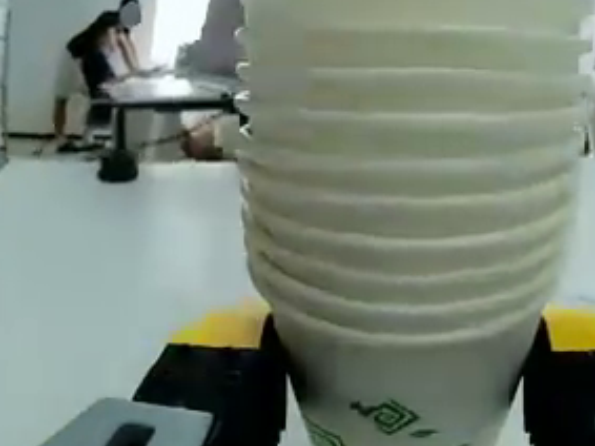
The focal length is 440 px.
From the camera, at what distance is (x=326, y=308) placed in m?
0.082

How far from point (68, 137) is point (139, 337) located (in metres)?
4.695

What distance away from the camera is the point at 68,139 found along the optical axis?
4.244 metres

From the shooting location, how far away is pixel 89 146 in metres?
4.102

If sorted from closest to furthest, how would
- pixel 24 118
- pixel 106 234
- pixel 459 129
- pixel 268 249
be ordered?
pixel 459 129
pixel 268 249
pixel 106 234
pixel 24 118

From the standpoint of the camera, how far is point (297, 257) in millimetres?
82

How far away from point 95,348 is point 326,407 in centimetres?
22.1

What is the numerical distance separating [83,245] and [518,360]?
41.1cm

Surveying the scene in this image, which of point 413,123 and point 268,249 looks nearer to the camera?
point 413,123

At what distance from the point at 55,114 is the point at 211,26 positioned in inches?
165.19

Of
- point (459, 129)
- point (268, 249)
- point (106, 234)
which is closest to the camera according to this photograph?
point (459, 129)

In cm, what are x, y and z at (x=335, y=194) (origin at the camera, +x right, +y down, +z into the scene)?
(0.6, -0.5, 7.3)

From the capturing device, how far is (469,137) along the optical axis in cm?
6.3

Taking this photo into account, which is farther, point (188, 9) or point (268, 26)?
point (188, 9)

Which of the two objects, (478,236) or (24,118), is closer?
(478,236)

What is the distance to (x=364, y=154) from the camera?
68 mm

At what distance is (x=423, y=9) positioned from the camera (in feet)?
0.188

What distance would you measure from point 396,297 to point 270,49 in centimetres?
4.7

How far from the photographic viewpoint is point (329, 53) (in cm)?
6.4

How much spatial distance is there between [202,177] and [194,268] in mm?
309

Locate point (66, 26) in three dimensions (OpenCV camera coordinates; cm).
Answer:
(-270.6, -193.0, 415.3)

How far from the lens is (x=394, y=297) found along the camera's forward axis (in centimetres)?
7.6

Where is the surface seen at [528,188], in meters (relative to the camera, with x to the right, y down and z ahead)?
(0.039, -0.005, 0.069)
